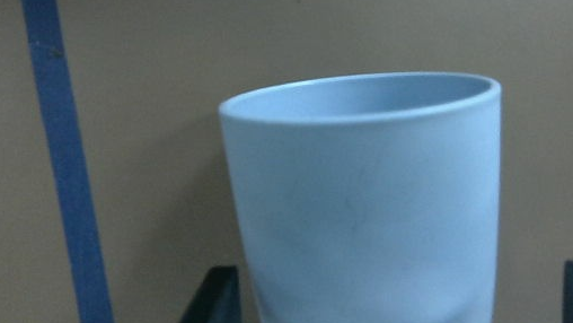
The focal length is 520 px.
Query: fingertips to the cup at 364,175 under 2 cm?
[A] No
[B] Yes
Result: [A]
